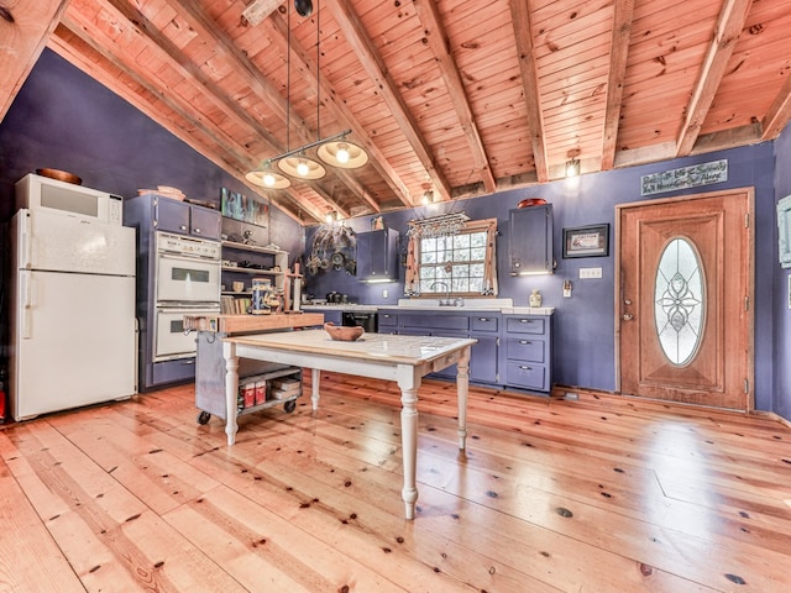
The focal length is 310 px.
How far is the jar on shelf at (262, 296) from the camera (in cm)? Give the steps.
Endpoints: (261, 278), (260, 314)
True span ≈ 28.9 cm
Apparent span = sqrt((261 - 260)^2 + (314 - 278)^2) = 36 px
Distance = focal length * true span / apparent span = 310 * 28.9 / 36 = 248.9 cm
